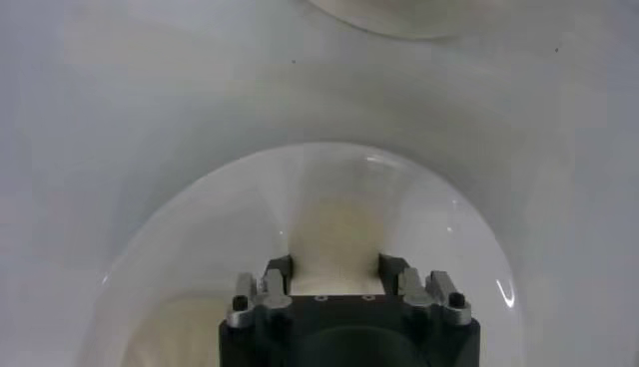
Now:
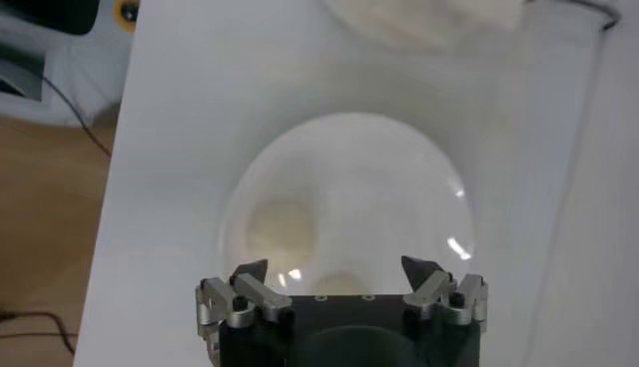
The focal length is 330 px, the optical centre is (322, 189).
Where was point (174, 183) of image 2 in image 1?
[10, 267]
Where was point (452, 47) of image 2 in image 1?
[478, 31]
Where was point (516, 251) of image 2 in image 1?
[588, 344]
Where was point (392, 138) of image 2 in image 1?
[386, 178]
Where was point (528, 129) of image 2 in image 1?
[599, 154]
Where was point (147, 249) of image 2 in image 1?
out of view
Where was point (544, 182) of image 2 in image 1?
[627, 234]
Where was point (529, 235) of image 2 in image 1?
[607, 318]
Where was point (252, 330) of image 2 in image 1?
on the gripper
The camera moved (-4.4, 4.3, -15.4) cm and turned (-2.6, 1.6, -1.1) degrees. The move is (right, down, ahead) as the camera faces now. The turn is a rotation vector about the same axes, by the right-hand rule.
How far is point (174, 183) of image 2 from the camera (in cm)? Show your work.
In image 1: (10, 267)
Lens distortion: small
Corrected for the turn = (10, 267) rotated by (2.6, -1.6, 1.1) degrees = (-6, 247)
Parallax in x = -6 - 174 = -180 px
Pixels from centre = -6 - 322 = -328 px
Depth = (focal length × move right - pixels from centre × move ahead) / parallax = (330 × (-4.4) - (-328) × (-15.4)) / (-180) = (-1452 - 5051.2) / (-180) = -6503.2 / (-180) = 36.1 cm
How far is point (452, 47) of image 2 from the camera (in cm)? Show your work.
In image 1: (478, 31)
Lens distortion: small
Corrected for the turn = (478, 31) rotated by (2.6, -1.6, 1.1) degrees = (473, 17)
Parallax in y = 17 - 47 = -30 px
Pixels from centre = 17 - 189 = -172 px
Depth = (focal length × move down - pixels from centre × move ahead) / parallax = (330 × 4.3 - (-172) × (-15.4)) / (-30) = (1419 - 2648.8) / (-30) = -1229.8 / (-30) = 41.0 cm
